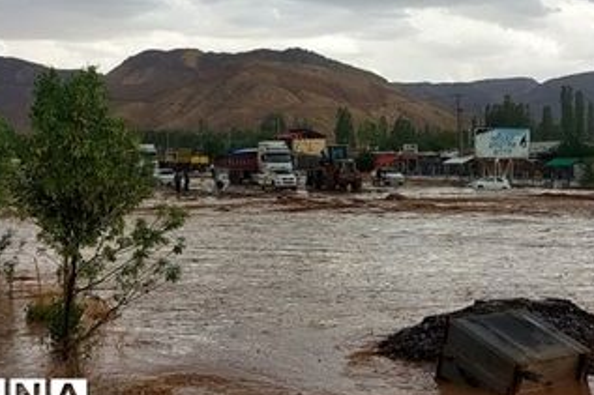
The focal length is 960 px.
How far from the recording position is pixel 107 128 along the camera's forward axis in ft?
36.5

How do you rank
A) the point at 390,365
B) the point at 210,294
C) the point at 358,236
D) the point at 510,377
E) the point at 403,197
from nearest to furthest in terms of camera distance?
the point at 510,377 → the point at 390,365 → the point at 210,294 → the point at 358,236 → the point at 403,197

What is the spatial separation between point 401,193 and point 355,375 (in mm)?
53239

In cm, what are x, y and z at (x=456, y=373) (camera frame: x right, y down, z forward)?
(201, 223, 1209)

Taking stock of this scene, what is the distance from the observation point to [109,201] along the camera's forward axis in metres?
11.4

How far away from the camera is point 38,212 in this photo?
1138 centimetres

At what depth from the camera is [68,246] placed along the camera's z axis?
448 inches

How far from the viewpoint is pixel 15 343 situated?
1529 cm

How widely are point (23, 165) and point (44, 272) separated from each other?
47.6 feet

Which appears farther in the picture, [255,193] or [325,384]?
[255,193]

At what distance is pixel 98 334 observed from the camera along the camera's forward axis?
50.8 feet

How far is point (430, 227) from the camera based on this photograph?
38211 mm

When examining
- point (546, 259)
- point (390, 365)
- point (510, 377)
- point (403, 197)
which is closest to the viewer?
point (510, 377)

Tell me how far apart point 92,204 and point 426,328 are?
17.9 ft

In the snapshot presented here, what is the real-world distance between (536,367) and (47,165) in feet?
20.2

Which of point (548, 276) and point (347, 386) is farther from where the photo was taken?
point (548, 276)

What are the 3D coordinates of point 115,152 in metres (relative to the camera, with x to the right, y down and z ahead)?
(-2.06, -0.51, 11.22)

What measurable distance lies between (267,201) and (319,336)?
41096mm

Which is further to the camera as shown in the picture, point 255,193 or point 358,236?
point 255,193

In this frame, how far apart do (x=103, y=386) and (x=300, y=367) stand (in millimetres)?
2696

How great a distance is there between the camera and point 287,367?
13.4 m

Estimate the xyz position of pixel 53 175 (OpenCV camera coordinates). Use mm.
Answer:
(-2719, -252, 11125)

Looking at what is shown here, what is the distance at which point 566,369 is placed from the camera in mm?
11530
